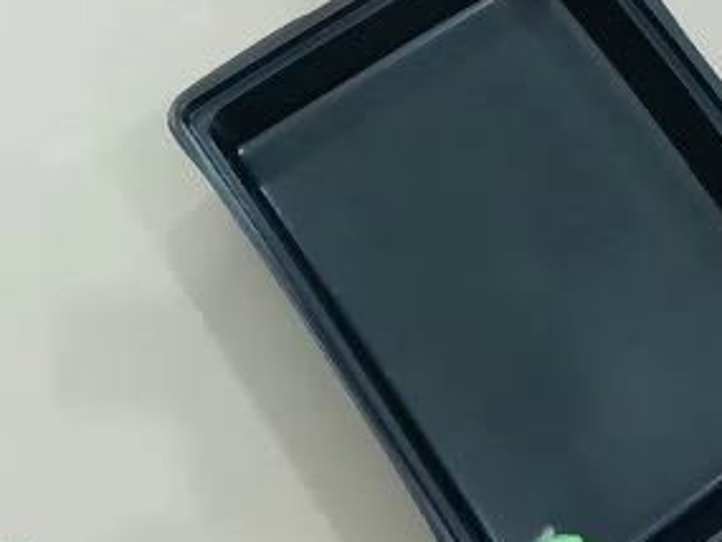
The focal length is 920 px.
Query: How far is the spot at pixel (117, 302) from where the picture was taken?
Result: approx. 270mm
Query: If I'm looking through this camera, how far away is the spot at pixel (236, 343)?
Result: approx. 267mm
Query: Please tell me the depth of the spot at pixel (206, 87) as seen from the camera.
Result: approx. 251mm
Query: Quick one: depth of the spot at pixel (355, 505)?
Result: approx. 257mm
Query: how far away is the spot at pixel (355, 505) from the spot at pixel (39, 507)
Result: approx. 96mm
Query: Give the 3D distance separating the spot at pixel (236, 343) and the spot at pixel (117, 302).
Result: approx. 39mm
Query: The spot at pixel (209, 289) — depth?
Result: approx. 270mm
